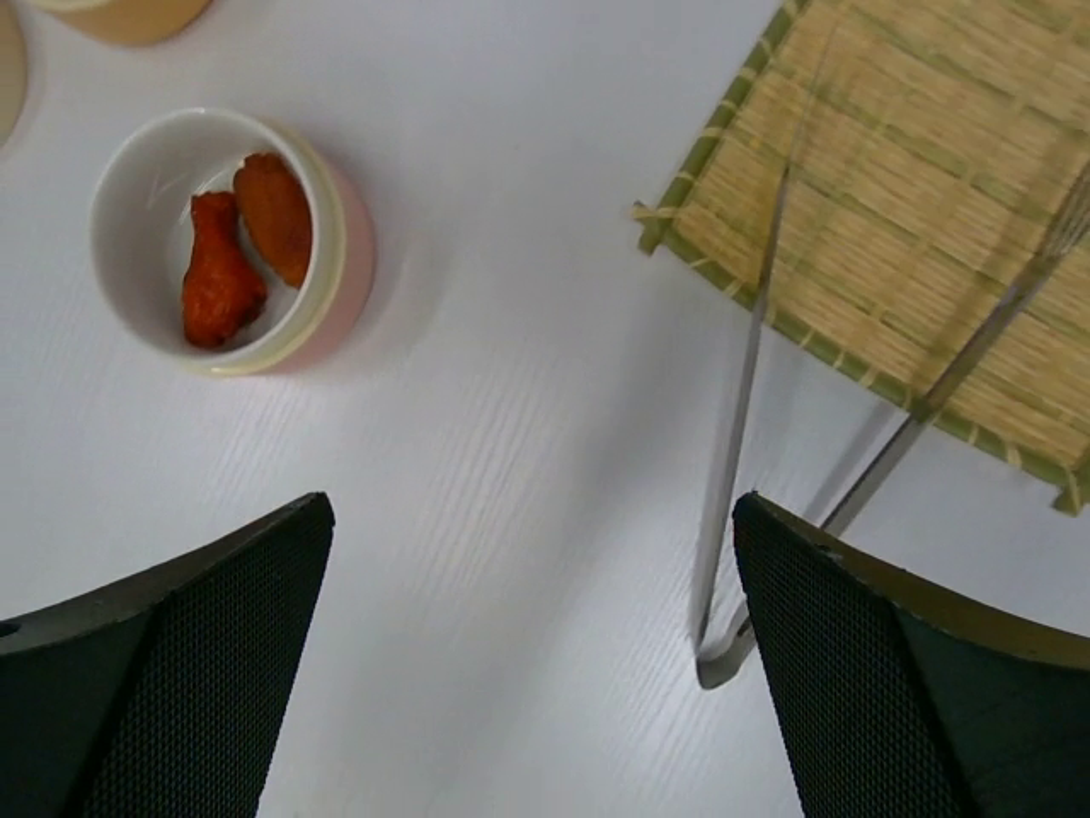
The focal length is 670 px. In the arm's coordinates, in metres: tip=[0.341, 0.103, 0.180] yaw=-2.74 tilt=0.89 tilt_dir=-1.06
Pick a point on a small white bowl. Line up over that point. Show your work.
Small white bowl: pixel (188, 154)
Spot straight below the gripper: (580, 463)
Error right in the image ≈ -0.175 m
Error up in the image ≈ 0.140 m
Image right, in the arm's axes = (cos(yaw), sin(yaw)) = (cos(-2.74), sin(-2.74)) = (-0.920, -0.391)
Image up, in the arm's axes = (-sin(yaw), cos(yaw)) = (0.391, -0.920)
Move = error right × image right + error up × image up = -0.175 × (-0.920, -0.391) + 0.140 × (0.391, -0.920) = (0.216, -0.060) m
Goal = tip + move = (0.341, 0.103) + (0.216, -0.060) = (0.557, 0.043) m
Length of the move = √(0.216² + (-0.060)²) = 0.224 m
Already lined up (within 0.02 m)? 0.224 ≥ 0.02, so no
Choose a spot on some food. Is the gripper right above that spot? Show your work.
Food: pixel (225, 293)
Spot straight below the gripper: (580, 463)
Error right in the image ≈ -0.153 m
Error up in the image ≈ 0.075 m
Image right, in the arm's axes = (cos(yaw), sin(yaw)) = (cos(-2.74), sin(-2.74)) = (-0.920, -0.391)
Image up, in the arm's axes = (-sin(yaw), cos(yaw)) = (0.391, -0.920)
Move = error right × image right + error up × image up = -0.153 × (-0.920, -0.391) + 0.075 × (0.391, -0.920) = (0.170, -0.009) m
Goal = tip + move = (0.341, 0.103) + (0.170, -0.009) = (0.511, 0.094) m
Length of the move = √(0.170² + (-0.009)²) = 0.170 m
Lined up (within 0.02 m)? 0.170 ≥ 0.02, so no
